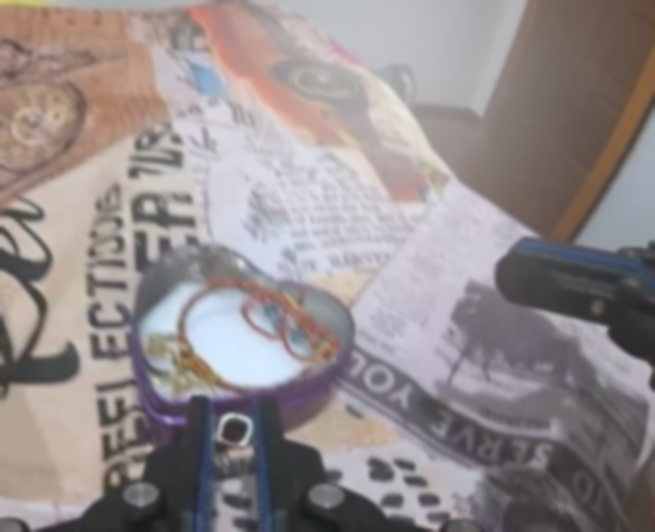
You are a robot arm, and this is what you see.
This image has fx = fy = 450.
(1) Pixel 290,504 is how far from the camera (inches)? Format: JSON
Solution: {"result_in": 3.0}
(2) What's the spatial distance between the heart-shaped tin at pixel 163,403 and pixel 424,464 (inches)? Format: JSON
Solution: {"result_in": 4.6}
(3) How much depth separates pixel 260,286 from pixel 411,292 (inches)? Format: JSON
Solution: {"result_in": 2.3}
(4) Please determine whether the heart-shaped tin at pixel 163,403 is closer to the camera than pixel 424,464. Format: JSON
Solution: {"result": true}
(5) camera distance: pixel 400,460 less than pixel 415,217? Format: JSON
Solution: {"result": true}
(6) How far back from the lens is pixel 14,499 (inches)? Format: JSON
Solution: {"result_in": 4.9}
